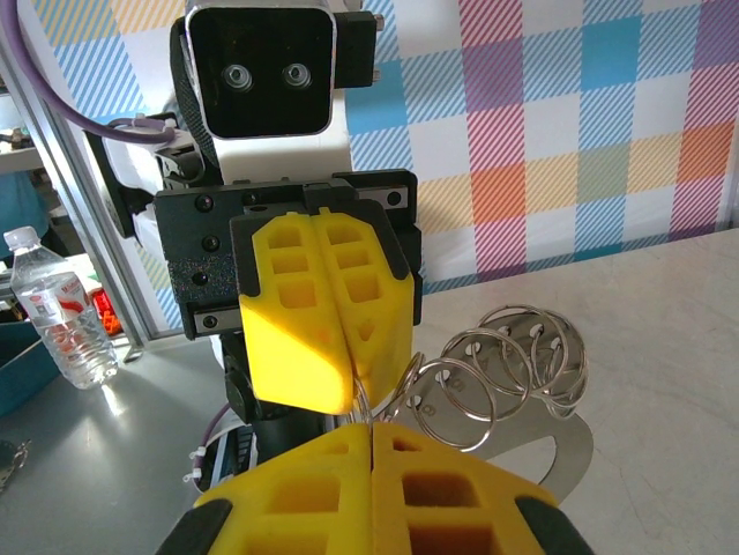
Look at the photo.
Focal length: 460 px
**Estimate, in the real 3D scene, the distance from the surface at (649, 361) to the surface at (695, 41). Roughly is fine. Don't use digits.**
Fifty centimetres

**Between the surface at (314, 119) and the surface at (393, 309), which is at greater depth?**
The surface at (314, 119)

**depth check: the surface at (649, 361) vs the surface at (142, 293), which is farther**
The surface at (142, 293)

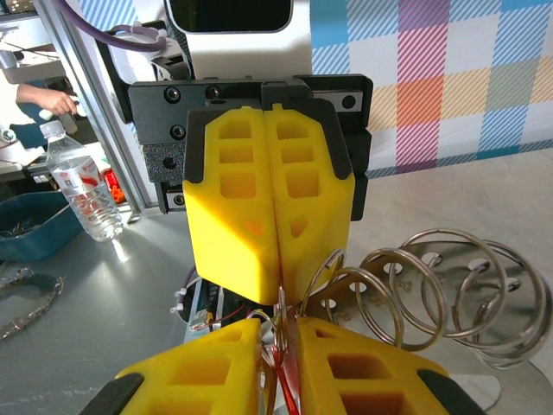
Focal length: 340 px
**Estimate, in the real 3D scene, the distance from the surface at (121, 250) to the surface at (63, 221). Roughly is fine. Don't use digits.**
Thirteen centimetres

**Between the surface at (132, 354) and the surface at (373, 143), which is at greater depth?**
The surface at (373, 143)

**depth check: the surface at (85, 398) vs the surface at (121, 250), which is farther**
The surface at (121, 250)

